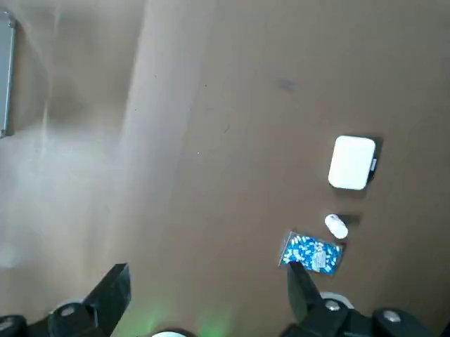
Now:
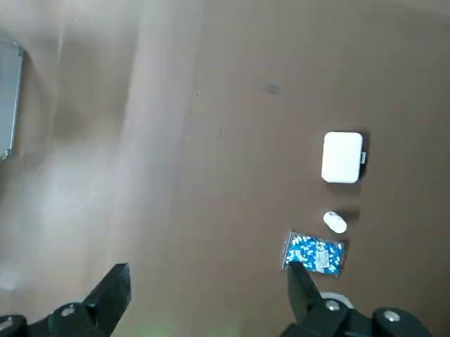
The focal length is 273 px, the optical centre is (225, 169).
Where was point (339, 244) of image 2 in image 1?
[337, 246]
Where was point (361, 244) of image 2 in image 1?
[359, 247]
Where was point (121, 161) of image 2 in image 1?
[122, 150]
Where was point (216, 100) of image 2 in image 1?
[226, 93]
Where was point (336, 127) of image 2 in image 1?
[348, 131]
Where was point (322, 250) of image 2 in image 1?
[320, 250]
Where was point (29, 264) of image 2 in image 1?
[27, 244]
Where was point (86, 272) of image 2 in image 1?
[84, 255]
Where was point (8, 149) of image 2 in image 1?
[3, 129]
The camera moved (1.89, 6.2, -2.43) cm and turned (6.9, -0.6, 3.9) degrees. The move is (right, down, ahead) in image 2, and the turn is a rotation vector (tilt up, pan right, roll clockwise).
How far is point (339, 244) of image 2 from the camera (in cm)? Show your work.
Same point in image 1: (337, 246)
Lens distortion: small
With the camera's turn undone = (337, 246) rotated by (-6.9, 0.6, -3.9) degrees = (351, 275)
Parallax in y = 275 - 244 = 31 px
Pixels from centre = 275 - 169 = 106 px
Depth = (focal length · move down - pixels from centre · move ahead) / parallax = (273 · 6.2 - 106 · (-2.43)) / 31 = (1692.6 - (-257.58)) / 31 = 1950.18 / 31 = 62.9 cm
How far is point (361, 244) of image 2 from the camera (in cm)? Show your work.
Same point in image 1: (359, 247)
Lens distortion: small
With the camera's turn undone = (359, 247) rotated by (-6.9, 0.6, -3.9) degrees = (375, 274)
Parallax in y = 274 - 244 = 30 px
Pixels from centre = 274 - 169 = 105 px
Depth = (focal length · move down - pixels from centre · move ahead) / parallax = (273 · 6.2 - 105 · (-2.43)) / 30 = (1692.6 - (-255.15)) / 30 = 1947.75 / 30 = 64.9 cm
